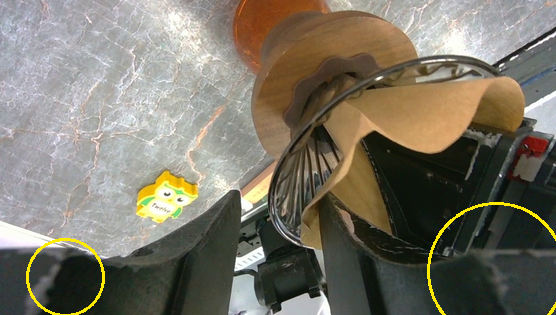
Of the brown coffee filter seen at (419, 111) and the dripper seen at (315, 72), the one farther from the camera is the dripper.
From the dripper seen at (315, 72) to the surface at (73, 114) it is 250mm.
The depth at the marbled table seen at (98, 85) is 256mm.
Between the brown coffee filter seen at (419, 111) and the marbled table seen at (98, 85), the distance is 277mm.
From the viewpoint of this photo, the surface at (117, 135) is 294mm away.
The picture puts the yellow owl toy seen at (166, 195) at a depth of 343mm.
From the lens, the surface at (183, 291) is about 61mm away.
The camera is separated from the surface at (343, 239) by 88mm.
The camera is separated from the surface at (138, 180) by 339mm.
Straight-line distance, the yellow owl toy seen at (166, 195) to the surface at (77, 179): 96mm.
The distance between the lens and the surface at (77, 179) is 316mm.
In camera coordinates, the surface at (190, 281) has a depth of 66mm.
